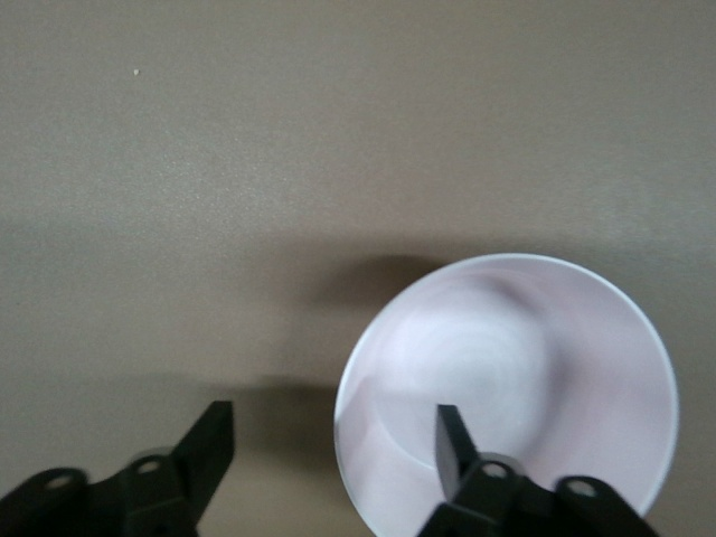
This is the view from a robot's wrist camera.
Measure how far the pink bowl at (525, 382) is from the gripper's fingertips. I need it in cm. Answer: 8.7
